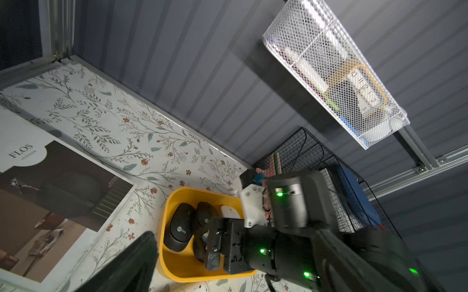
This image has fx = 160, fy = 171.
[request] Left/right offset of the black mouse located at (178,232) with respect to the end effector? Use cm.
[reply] Left 11.4 cm
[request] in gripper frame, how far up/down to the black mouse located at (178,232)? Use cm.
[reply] Down 21.5 cm
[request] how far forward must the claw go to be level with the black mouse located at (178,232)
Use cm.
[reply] Around 16.4 cm
